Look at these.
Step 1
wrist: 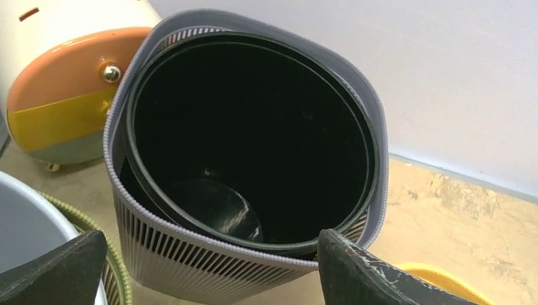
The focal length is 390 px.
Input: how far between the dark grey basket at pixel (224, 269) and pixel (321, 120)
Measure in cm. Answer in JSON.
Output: {"result_cm": 20.3}
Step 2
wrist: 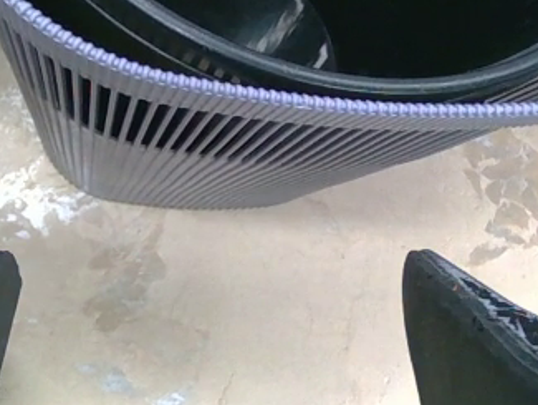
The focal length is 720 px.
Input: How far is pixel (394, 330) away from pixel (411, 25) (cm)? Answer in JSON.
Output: {"result_cm": 21.6}
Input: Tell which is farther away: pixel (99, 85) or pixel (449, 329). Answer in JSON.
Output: {"result": "pixel (99, 85)"}
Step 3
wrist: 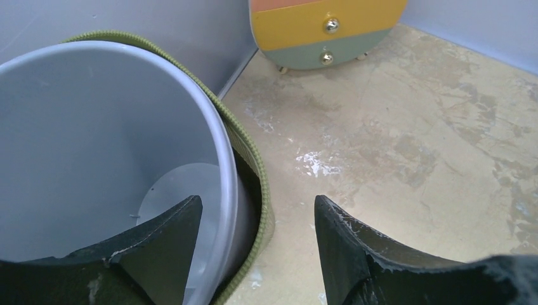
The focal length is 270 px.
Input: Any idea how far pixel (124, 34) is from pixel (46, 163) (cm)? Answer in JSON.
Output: {"result_cm": 15.8}
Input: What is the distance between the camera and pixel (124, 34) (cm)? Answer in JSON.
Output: {"result_cm": 22.9}
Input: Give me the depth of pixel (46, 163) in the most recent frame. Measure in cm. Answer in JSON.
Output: {"result_cm": 27.3}
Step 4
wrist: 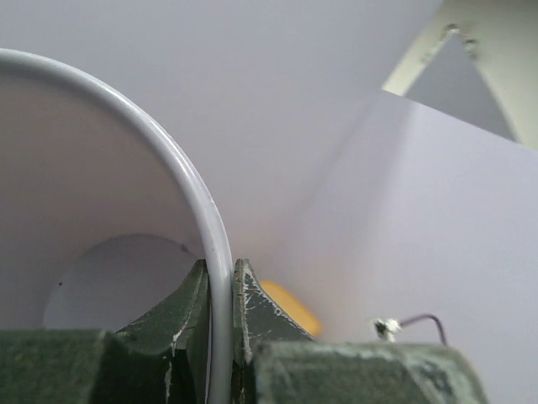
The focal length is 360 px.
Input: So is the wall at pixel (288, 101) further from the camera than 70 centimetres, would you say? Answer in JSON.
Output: {"result": true}
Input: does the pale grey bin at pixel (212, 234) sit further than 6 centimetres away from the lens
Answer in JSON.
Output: {"result": true}
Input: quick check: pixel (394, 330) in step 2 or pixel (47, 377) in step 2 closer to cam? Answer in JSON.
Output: {"result": "pixel (47, 377) in step 2"}
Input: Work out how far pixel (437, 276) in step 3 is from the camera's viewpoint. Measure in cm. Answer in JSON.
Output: {"result_cm": 4.4}
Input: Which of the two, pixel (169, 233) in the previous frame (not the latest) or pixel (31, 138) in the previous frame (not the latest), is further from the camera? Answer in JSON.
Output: {"result": "pixel (31, 138) in the previous frame (not the latest)"}
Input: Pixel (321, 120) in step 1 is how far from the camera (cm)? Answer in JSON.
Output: {"result_cm": 44.8}
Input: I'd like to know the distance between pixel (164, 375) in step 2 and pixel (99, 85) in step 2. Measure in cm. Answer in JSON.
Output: {"result_cm": 30.4}
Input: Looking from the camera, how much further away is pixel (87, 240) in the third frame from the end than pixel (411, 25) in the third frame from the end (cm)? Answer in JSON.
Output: {"result_cm": 6.7}
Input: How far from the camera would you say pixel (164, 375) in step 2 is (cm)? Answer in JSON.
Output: {"result_cm": 45.2}
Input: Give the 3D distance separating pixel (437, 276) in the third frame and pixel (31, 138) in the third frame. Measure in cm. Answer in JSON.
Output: {"result_cm": 32.6}
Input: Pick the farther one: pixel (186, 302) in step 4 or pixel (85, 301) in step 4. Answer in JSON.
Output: {"result": "pixel (85, 301) in step 4"}
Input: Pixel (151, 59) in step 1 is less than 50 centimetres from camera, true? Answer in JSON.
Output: {"result": true}
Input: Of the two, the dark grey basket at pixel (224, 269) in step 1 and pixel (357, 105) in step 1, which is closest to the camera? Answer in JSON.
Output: {"result": "dark grey basket at pixel (224, 269) in step 1"}
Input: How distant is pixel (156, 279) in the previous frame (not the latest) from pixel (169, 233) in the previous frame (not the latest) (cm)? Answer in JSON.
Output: {"result_cm": 1.6}
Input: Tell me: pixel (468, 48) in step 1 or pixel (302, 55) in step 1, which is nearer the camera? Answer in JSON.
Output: {"result": "pixel (302, 55) in step 1"}
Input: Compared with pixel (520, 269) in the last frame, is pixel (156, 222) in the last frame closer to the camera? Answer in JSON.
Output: {"result": true}
